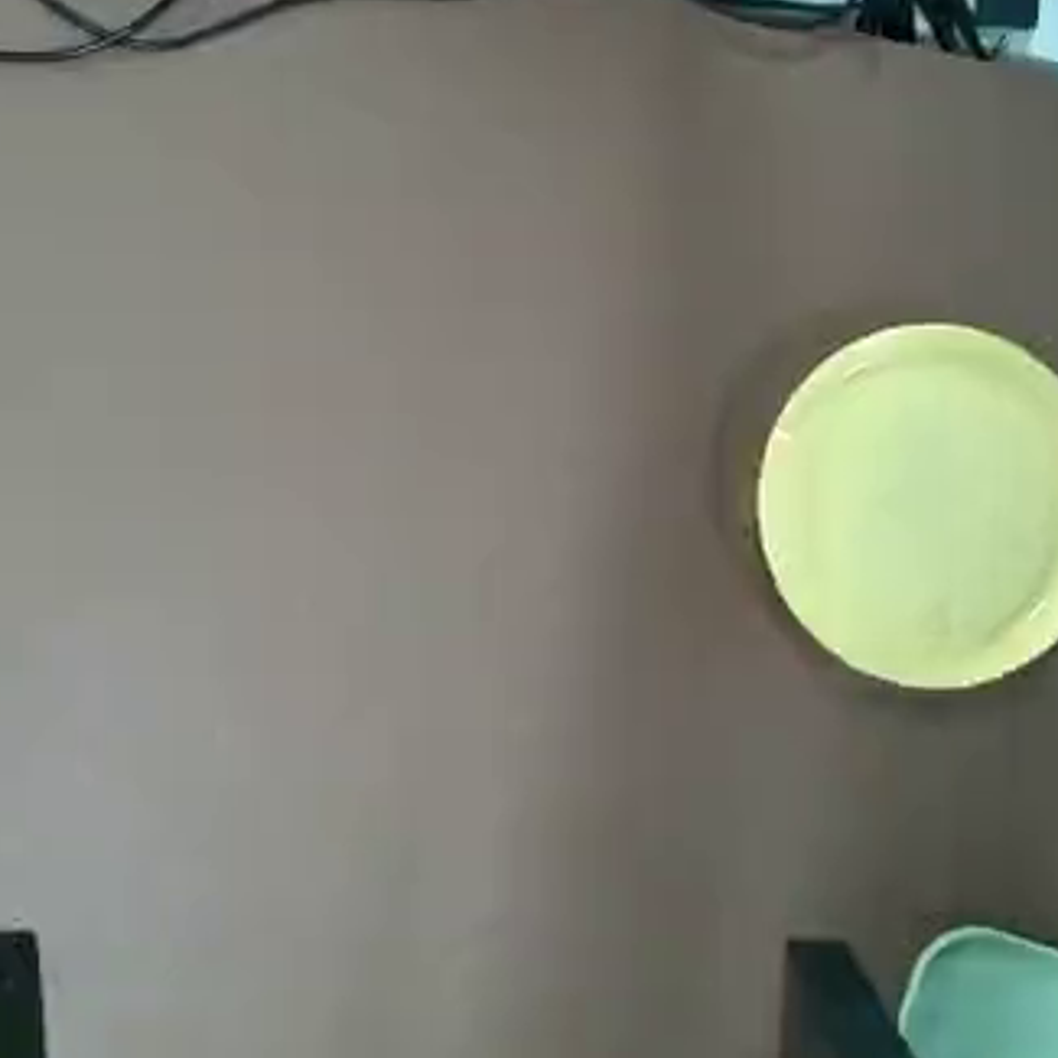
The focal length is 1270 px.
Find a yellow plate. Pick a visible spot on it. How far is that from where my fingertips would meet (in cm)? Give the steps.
Where the fingertips would meet: at (420, 958), depth ≈ 15.6 cm
Yellow plate: at (935, 506), depth ≈ 65.6 cm
Ahead = object depth − fingertip depth = 65.6 − 15.6 = 50.0 cm
Right of the fingertips ≈ 24.1 cm
Down from the fingertips ≈ -7.3 cm
Total distance = √(ahead² + right² + down²) = √(50.0² + 24.1² + (-7.3)²) = 56.0 cm
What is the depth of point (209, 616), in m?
0.635
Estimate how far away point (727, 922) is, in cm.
64.3
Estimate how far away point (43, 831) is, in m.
0.624
